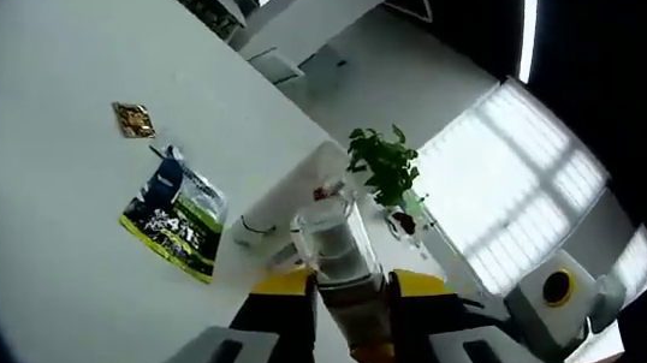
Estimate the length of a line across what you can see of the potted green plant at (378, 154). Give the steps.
Real size ≈ 36.2 cm
Opposite edges: (356, 129), (409, 189)
Size in the image = √((409 - 356)² + (189 - 129)²) = 80 px
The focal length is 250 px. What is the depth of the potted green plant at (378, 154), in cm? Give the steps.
Distance = focal length × real size / size in the image = 250 × 36.2 / 80 = 113.1 cm
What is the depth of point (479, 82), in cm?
270.4
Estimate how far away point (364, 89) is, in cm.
324.7
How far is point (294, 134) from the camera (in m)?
0.966
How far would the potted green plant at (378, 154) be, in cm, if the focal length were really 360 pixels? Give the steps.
Distance = focal length × real size / size in the image = 360 × 36.2 / 80 = 162.9 cm
